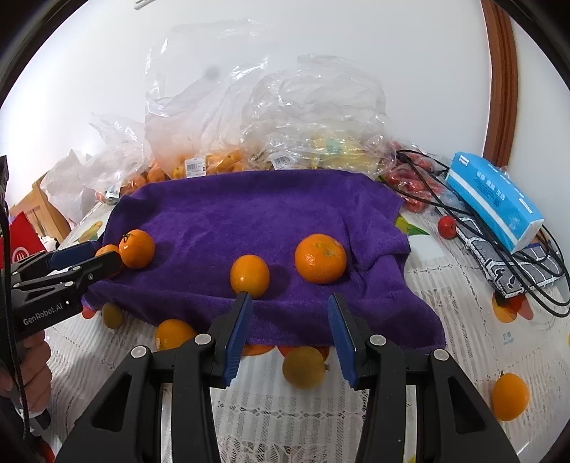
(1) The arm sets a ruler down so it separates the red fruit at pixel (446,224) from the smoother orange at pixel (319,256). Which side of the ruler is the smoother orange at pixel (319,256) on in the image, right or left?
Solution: left
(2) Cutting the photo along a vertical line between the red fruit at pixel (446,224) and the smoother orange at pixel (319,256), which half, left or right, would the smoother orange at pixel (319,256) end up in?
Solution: left
